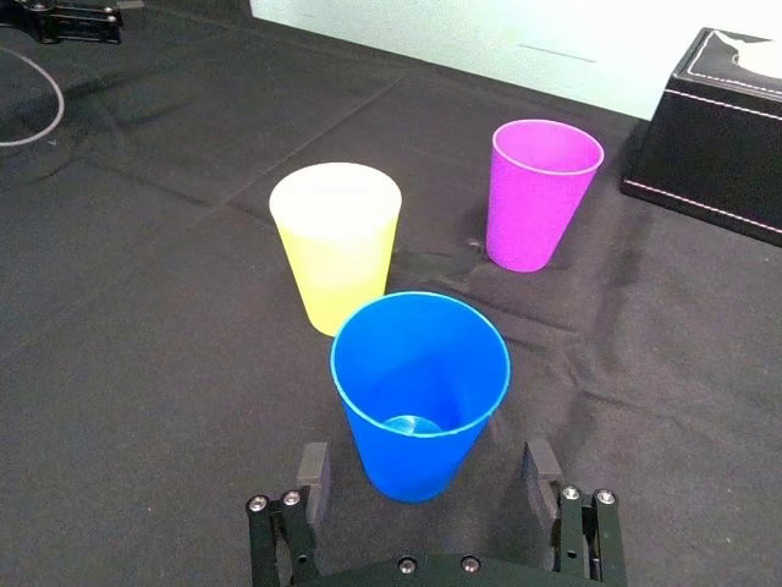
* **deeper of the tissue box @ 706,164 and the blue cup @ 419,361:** the tissue box
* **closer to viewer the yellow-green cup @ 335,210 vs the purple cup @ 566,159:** the yellow-green cup
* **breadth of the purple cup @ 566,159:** 52mm
